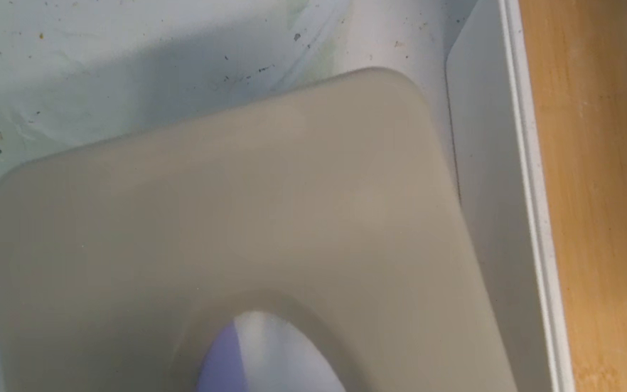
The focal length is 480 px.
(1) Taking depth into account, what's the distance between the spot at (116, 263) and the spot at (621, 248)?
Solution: Close to 141 millimetres.
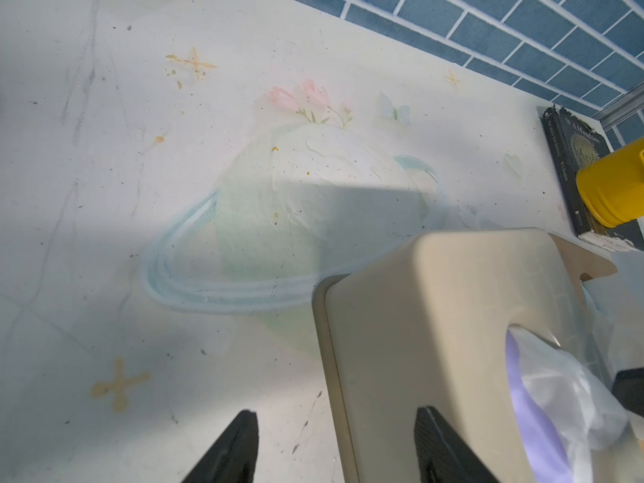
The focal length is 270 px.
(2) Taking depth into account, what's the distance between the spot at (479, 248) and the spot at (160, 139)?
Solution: Close to 210 millimetres.
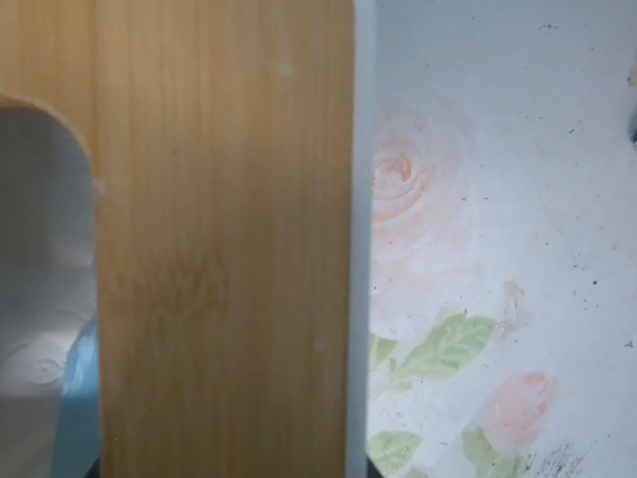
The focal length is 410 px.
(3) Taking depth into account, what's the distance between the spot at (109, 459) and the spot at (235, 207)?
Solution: Close to 41 millimetres.
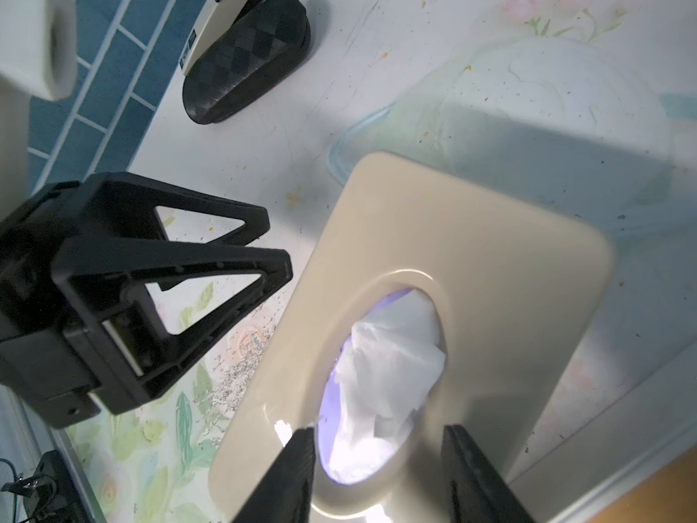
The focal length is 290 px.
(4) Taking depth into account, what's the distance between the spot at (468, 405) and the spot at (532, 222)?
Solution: Close to 65 millimetres.
